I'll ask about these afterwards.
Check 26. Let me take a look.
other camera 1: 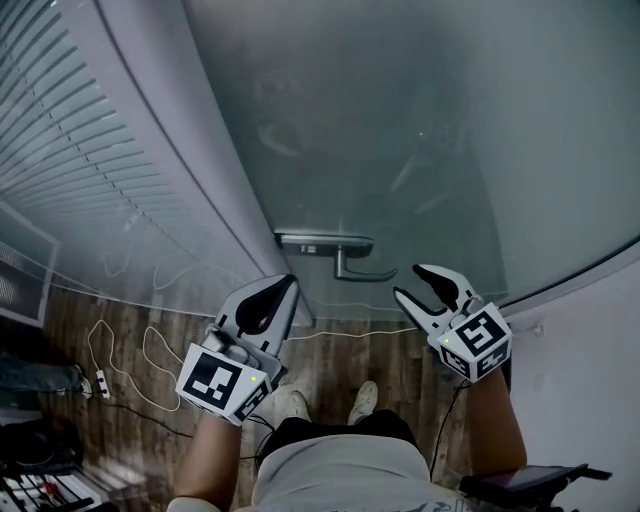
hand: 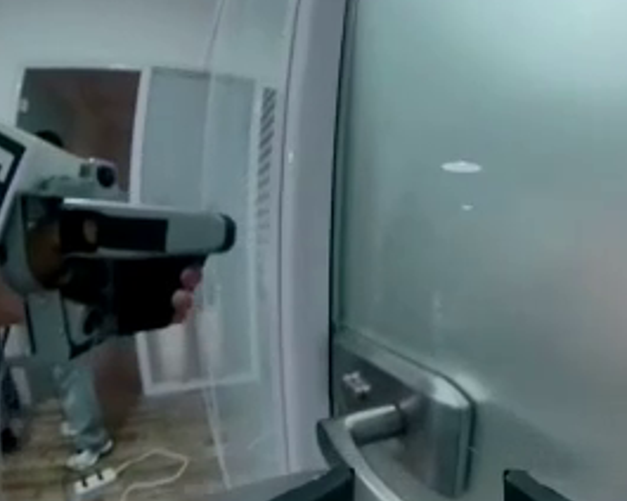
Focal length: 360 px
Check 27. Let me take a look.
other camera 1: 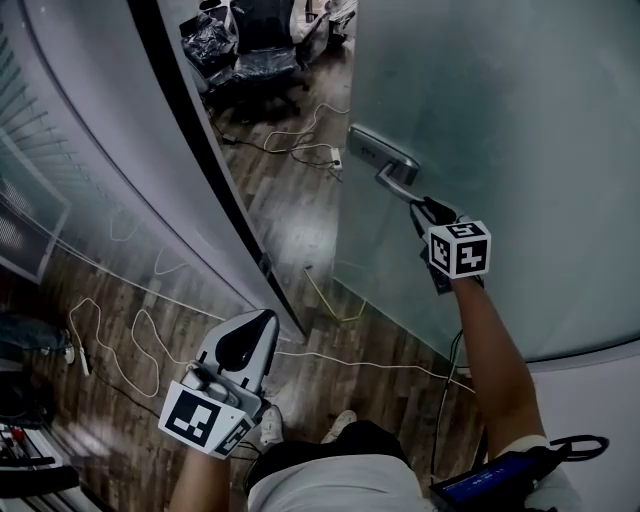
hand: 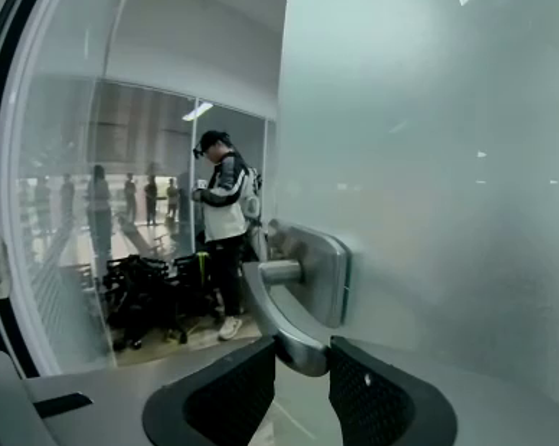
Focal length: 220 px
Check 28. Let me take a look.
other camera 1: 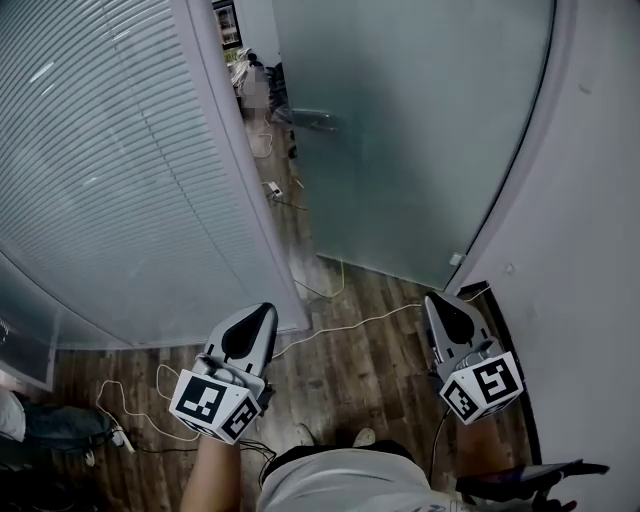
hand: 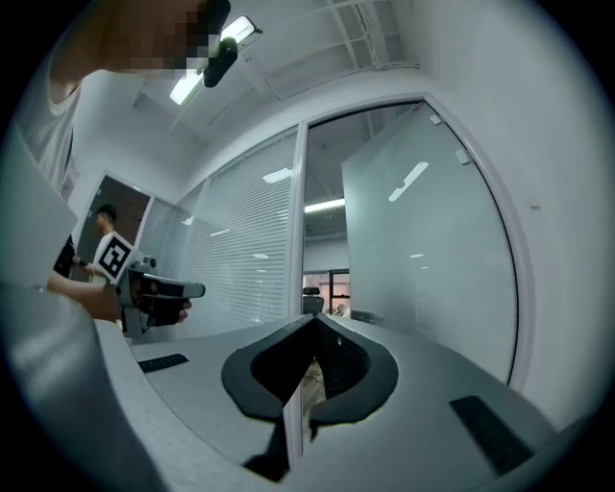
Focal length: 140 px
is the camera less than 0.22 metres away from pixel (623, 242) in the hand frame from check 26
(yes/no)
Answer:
Yes
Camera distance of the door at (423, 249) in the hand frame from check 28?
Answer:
Close to 0.549 metres.
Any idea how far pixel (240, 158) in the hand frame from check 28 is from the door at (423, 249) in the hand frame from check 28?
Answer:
Somewhere around 1.510 metres.
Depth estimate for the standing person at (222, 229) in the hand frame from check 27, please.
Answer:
The standing person at (222, 229) in the hand frame from check 27 sits about 1.437 metres away.
